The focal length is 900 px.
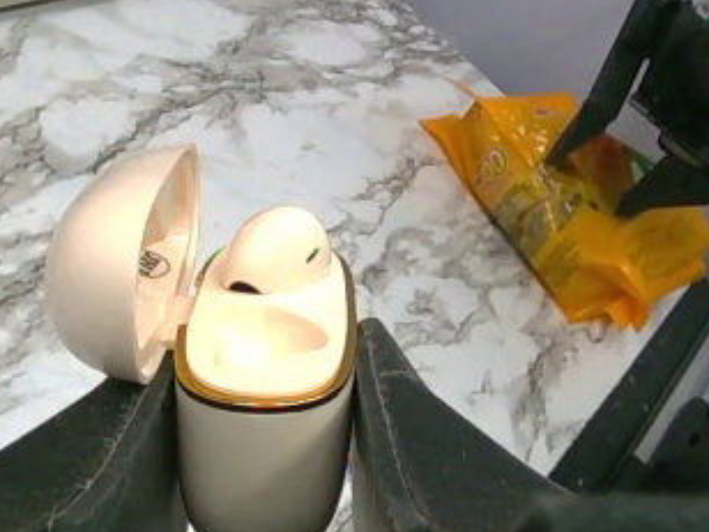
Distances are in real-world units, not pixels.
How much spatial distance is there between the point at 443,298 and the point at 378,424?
1.610 feet

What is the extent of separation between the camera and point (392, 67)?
2.409 feet

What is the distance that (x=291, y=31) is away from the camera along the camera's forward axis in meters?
0.699

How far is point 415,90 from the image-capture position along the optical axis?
2.399ft

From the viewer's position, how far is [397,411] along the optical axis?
4.05 inches

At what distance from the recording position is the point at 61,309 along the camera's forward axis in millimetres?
105

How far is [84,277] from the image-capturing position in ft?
0.339

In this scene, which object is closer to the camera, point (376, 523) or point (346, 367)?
point (376, 523)

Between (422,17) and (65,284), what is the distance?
2.651ft

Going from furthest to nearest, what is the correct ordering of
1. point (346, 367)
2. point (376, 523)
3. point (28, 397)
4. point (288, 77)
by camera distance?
point (288, 77), point (28, 397), point (346, 367), point (376, 523)

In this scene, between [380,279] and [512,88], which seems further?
[512,88]

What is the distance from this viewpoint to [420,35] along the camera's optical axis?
2.597ft

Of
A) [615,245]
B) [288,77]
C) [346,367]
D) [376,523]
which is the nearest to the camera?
[376,523]

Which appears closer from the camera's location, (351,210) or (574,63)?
(351,210)

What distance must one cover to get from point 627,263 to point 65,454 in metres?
0.557

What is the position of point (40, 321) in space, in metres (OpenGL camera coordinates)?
(-0.154, -0.027, -0.435)

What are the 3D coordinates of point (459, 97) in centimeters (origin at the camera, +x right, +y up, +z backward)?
(8.7, 14.1, -75.6)

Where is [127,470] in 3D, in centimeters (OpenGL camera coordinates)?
(-2.2, -2.0, -8.8)

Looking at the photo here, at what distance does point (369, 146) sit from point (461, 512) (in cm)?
58.9

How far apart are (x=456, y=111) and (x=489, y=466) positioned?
0.671 metres

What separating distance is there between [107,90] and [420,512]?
1.724 feet

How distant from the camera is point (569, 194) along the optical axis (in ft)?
2.056

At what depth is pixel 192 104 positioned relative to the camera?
58.7 centimetres
